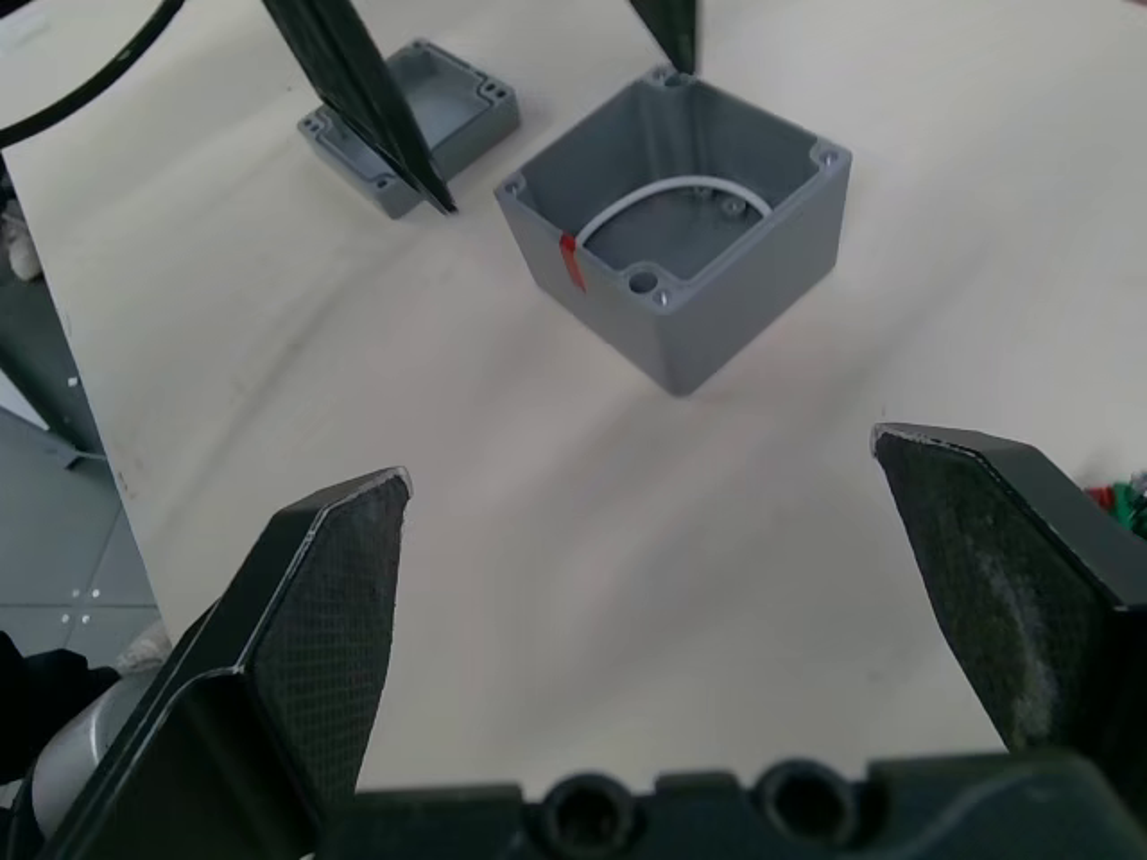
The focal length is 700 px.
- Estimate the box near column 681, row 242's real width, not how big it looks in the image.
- roughly 82 millimeters
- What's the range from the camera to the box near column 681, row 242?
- roughly 231 millimeters
